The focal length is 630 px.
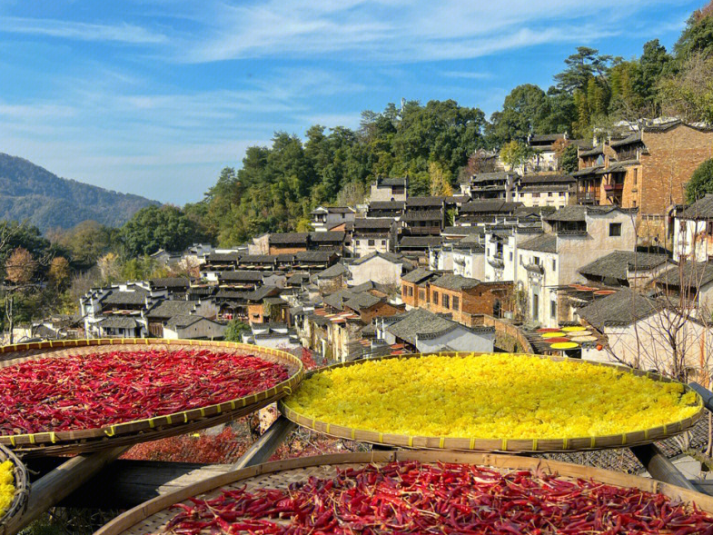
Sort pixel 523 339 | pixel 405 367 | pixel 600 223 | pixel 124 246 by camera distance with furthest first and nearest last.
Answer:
pixel 124 246 > pixel 600 223 > pixel 523 339 > pixel 405 367

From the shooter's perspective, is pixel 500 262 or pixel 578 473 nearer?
pixel 578 473

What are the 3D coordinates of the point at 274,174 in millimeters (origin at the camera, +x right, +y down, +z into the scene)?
(-7986, -9042, 63261)

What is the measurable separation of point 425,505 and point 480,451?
49 centimetres

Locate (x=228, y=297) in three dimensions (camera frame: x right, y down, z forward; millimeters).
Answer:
(-7751, 1845, 38733)

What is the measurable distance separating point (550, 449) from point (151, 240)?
60094mm

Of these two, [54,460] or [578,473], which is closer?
[578,473]

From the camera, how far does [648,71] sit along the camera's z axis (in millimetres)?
41675

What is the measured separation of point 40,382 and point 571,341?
59.2 feet

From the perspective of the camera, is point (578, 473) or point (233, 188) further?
point (233, 188)

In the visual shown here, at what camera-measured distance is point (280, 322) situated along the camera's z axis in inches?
1400

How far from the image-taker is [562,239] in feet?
77.4

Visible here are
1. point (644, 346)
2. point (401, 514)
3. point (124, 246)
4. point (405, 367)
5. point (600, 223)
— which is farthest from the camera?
point (124, 246)

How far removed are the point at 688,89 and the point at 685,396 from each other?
36537 mm

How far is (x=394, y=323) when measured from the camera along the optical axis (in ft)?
71.4

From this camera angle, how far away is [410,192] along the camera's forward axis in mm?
52374

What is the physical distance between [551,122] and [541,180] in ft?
37.1

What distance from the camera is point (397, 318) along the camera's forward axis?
894 inches

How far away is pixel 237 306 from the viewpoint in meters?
38.6

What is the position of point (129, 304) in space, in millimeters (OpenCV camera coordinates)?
(-13456, 2240, 38050)

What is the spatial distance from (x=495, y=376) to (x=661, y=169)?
28.4 m

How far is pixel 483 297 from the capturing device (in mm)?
25630

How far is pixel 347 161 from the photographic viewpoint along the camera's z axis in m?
60.7
